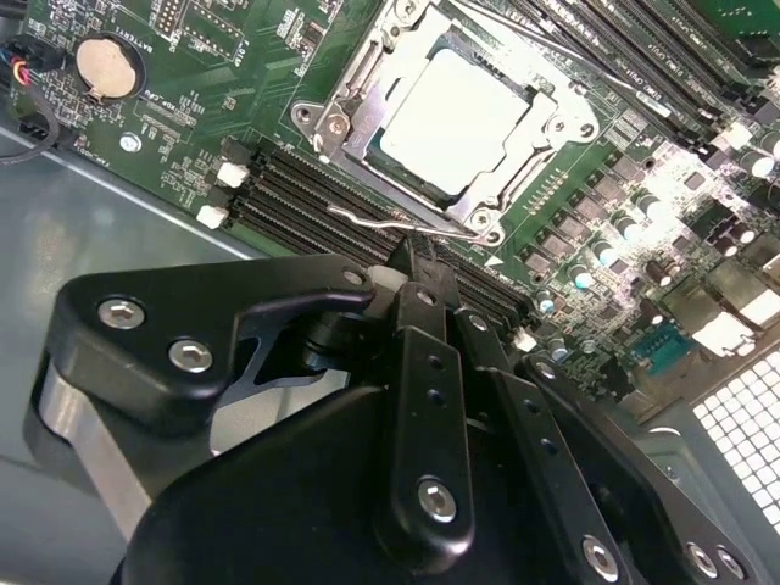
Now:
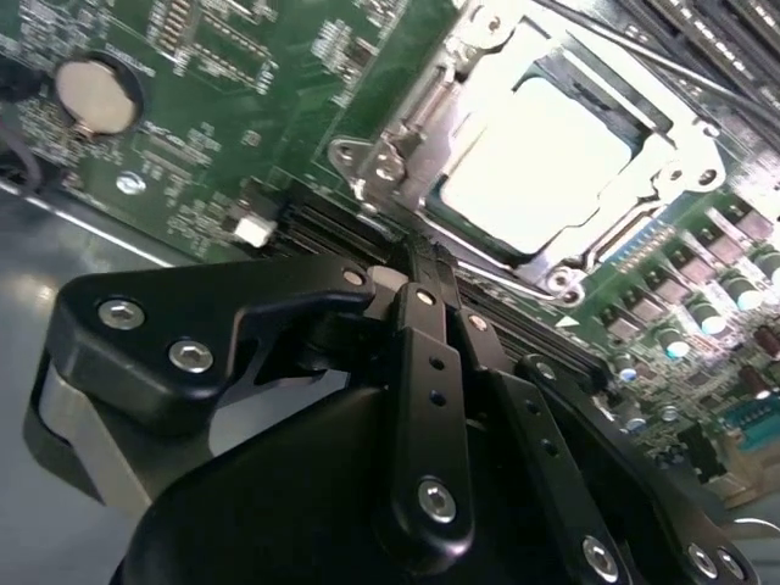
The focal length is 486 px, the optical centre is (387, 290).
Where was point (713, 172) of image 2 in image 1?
[591, 126]
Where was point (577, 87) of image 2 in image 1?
[477, 57]
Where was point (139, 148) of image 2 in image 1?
[139, 112]
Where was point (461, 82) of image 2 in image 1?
[388, 53]
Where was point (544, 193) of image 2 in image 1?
[460, 142]
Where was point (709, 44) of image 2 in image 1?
[571, 26]
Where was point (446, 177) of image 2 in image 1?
[383, 130]
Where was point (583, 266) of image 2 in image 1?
[499, 207]
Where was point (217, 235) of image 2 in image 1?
[201, 188]
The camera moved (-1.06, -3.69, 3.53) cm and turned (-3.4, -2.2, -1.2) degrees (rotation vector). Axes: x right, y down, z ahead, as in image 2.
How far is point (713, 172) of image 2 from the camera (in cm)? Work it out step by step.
Same point in image 1: (591, 126)
Lens distortion: small
With the camera's turn undone = (591, 126) rotated by (3.4, 2.2, 1.2) degrees = (622, 95)
Disparity in x = 622 - 713 = -91 px
Pixels from centre = 622 - 387 = 235 px
Depth = (focal length · move right - pixels from centre · move ahead) / disparity = (486 · (-1.06) - 235 · 3.53) / (-91) = (-515.16 - 829.55) / (-91) = -1344.71 / (-91) = 14.8 cm
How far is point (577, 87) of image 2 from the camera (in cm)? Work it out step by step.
Same point in image 1: (477, 57)
Lens distortion: small
With the camera's turn undone = (477, 57) rotated by (3.4, 2.2, 1.2) degrees = (505, 21)
Disparity in x = 505 - 577 = -72 px
Pixels from centre = 505 - 387 = 118 px
Depth = (focal length · move right - pixels from centre · move ahead) / disparity = (486 · (-1.06) - 118 · 3.53) / (-72) = (-515.16 - 416.54) / (-72) = -931.7 / (-72) = 12.9 cm
